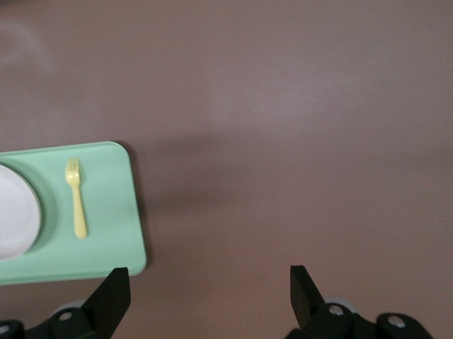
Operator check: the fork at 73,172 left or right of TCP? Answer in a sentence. With the gripper as reference, the fork at 73,172 sits to the left.
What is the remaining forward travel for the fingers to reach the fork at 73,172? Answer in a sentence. Projected onto the approach axis, the distance from the fingertips to the fork at 73,172 comes to 354 millimeters.
